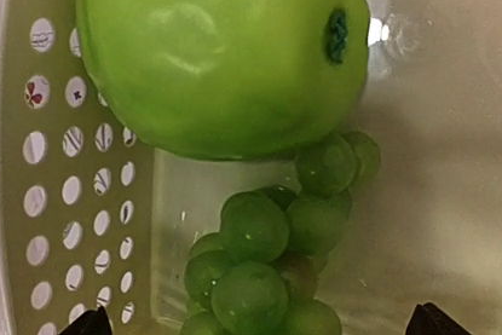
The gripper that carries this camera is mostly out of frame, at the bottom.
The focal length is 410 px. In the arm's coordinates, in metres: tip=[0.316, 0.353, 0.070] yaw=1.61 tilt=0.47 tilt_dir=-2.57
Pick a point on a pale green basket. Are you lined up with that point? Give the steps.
Pale green basket: pixel (58, 196)
Going straight down, the gripper lands at: (259, 332)
Offset right in the image ≈ -0.061 m
Offset up in the image ≈ 0.030 m
Image right, in the arm's axes = (cos(yaw), sin(yaw)) = (cos(1.61), sin(1.61)) = (-0.039, 0.999)
Image up, in the arm's axes = (-sin(yaw), cos(yaw)) = (-0.999, -0.039)
Move = offset right × image right + offset up × image up = -0.061 × (-0.039, 0.999) + 0.030 × (-0.999, -0.039) = (-0.028, -0.062) m
Target = tip + move = (0.316, 0.353) + (-0.028, -0.062) = (0.288, 0.291) m
Distance to move = √((-0.028)² + (-0.062)²) = 0.068 m
Lined up (within 0.02 m)? 0.068 ≥ 0.02, so no
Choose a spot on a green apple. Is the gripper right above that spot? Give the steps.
Green apple: pixel (220, 13)
Going straight down, the gripper lands at: (259, 332)
Offset right in the image ≈ -0.003 m
Offset up in the image ≈ 0.073 m
Image right, in the arm's axes = (cos(yaw), sin(yaw)) = (cos(1.61), sin(1.61)) = (-0.039, 0.999)
Image up, in the arm's axes = (-sin(yaw), cos(yaw)) = (-0.999, -0.039)
Move = offset right × image right + offset up × image up = -0.003 × (-0.039, 0.999) + 0.073 × (-0.999, -0.039) = (-0.073, -0.006) m
Target = tip + move = (0.316, 0.353) + (-0.073, -0.006) = (0.243, 0.347) m
Distance to move = √((-0.073)² + (-0.006)²) = 0.073 m
Lined up (within 0.02 m)? 0.073 ≥ 0.02, so no
